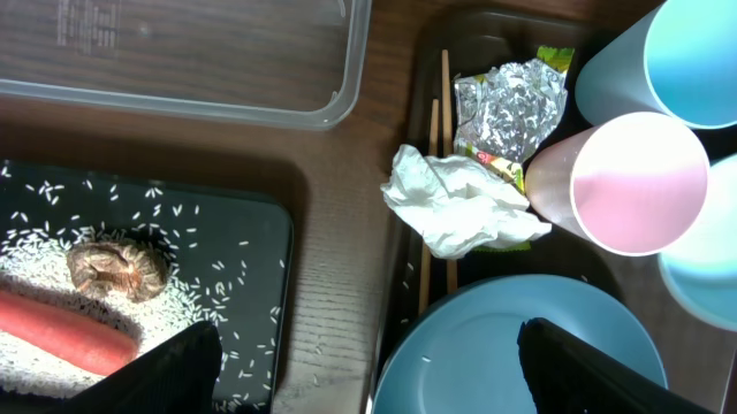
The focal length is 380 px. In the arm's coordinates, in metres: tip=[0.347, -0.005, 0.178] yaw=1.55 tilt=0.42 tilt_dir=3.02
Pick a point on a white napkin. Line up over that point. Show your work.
White napkin: pixel (456, 202)
Spot straight below the gripper: (358, 241)
Gap right in the image: about 0.064 m
Gap up in the image: about 0.031 m
Image right, in the arm's axes = (cos(yaw), sin(yaw)) = (cos(1.55), sin(1.55)) = (0.021, 1.000)
Image up, in the arm's axes = (-sin(yaw), cos(yaw)) = (-1.000, 0.021)
Move = gap right * image right + gap up * image up = 0.064 * (0.021, 1.000) + 0.031 * (-1.000, 0.021) = (-0.030, 0.065) m
Target = tip + move = (0.347, -0.005) + (-0.030, 0.065) = (0.317, 0.060) m
Length of the move = sqrt((-0.030)^2 + 0.065^2) = 0.072 m
Lined up to begin with (within 0.02 m)? 0.072 >= 0.02, so no
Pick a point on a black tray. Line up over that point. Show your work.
Black tray: pixel (242, 216)
Spot straight below the gripper: (358, 241)
Gap right in the image: about -0.085 m
Gap up in the image: about 0.018 m
Image right, in the arm's axes = (cos(yaw), sin(yaw)) = (cos(1.55), sin(1.55)) = (0.021, 1.000)
Image up, in the arm's axes = (-sin(yaw), cos(yaw)) = (-1.000, 0.021)
Move = gap right * image right + gap up * image up = -0.085 * (0.021, 1.000) + 0.018 * (-1.000, 0.021) = (-0.020, -0.085) m
Target = tip + move = (0.347, -0.005) + (-0.020, -0.085) = (0.327, -0.090) m
Length of the move = sqrt((-0.020)^2 + (-0.085)^2) = 0.087 m
Lined up to begin with (within 0.02 m)? 0.087 >= 0.02, so no
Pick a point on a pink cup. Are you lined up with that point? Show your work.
Pink cup: pixel (617, 182)
Spot straight below the gripper: (358, 241)
Gap right in the image: about 0.171 m
Gap up in the image: about 0.047 m
Image right, in the arm's axes = (cos(yaw), sin(yaw)) = (cos(1.55), sin(1.55)) = (0.021, 1.000)
Image up, in the arm's axes = (-sin(yaw), cos(yaw)) = (-1.000, 0.021)
Move = gap right * image right + gap up * image up = 0.171 * (0.021, 1.000) + 0.047 * (-1.000, 0.021) = (-0.043, 0.172) m
Target = tip + move = (0.347, -0.005) + (-0.043, 0.172) = (0.304, 0.167) m
Length of the move = sqrt((-0.043)^2 + 0.172^2) = 0.177 m
Lined up (within 0.02 m)? 0.177 >= 0.02, so no
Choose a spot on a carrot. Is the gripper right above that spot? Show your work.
Carrot: pixel (73, 337)
Spot straight below the gripper: (358, 241)
Gap right in the image: about -0.193 m
Gap up in the image: about -0.064 m
Image right, in the arm's axes = (cos(yaw), sin(yaw)) = (cos(1.55), sin(1.55)) = (0.021, 1.000)
Image up, in the arm's axes = (-sin(yaw), cos(yaw)) = (-1.000, 0.021)
Move = gap right * image right + gap up * image up = -0.193 * (0.021, 1.000) + (-0.064) * (-1.000, 0.021) = (0.060, -0.194) m
Target = tip + move = (0.347, -0.005) + (0.060, -0.194) = (0.407, -0.199) m
Length of the move = sqrt(0.060^2 + (-0.194)^2) = 0.203 m
Lined up (within 0.02 m)? 0.203 >= 0.02, so no
